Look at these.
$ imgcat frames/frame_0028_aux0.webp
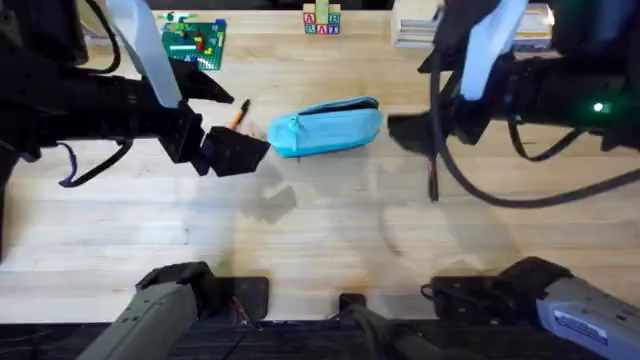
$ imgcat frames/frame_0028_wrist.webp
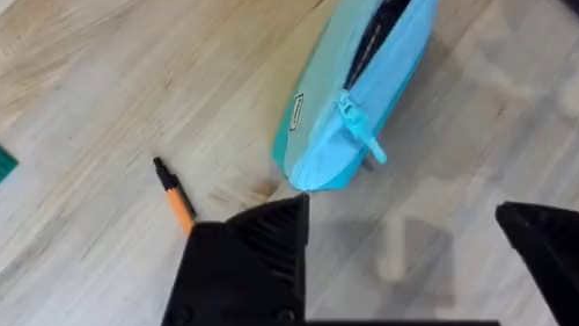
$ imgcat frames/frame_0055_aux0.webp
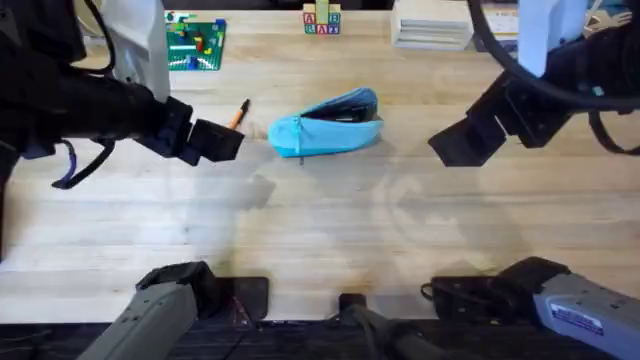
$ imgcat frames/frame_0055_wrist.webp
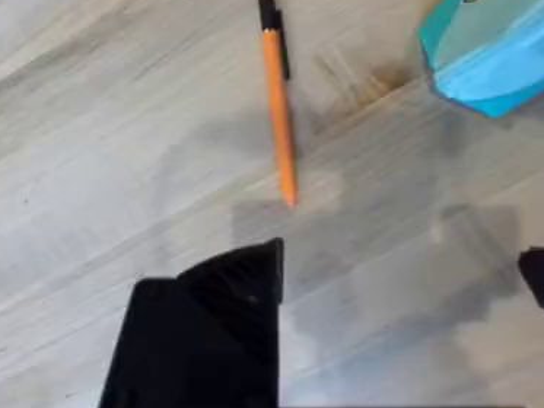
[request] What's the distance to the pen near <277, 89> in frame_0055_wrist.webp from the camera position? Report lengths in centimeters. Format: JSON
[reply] {"estimate_cm": 35.0}
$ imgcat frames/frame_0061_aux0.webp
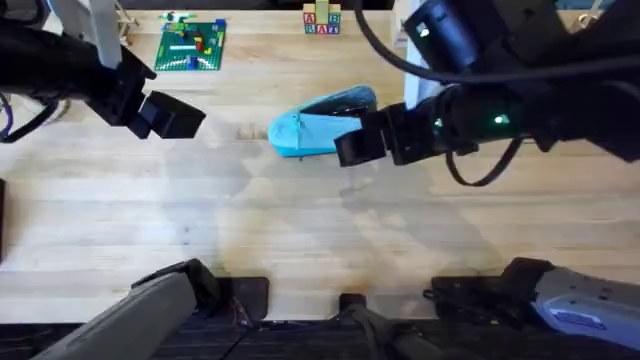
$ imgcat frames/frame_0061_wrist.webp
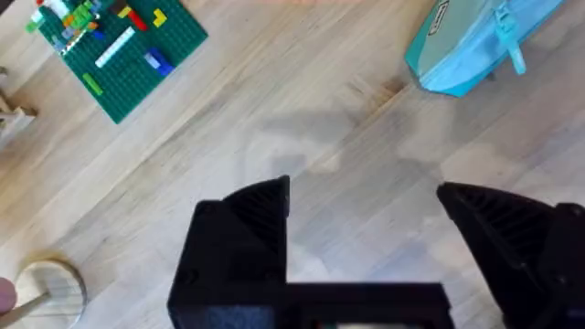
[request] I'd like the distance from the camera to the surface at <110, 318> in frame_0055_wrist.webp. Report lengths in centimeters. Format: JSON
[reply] {"estimate_cm": 37.2}
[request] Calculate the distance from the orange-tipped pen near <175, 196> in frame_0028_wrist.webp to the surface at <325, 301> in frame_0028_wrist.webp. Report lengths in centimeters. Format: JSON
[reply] {"estimate_cm": 16.3}
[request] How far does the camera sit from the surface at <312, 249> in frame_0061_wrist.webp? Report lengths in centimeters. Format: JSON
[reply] {"estimate_cm": 39.3}
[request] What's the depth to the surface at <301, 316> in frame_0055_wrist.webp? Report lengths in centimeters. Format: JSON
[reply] {"estimate_cm": 36.1}
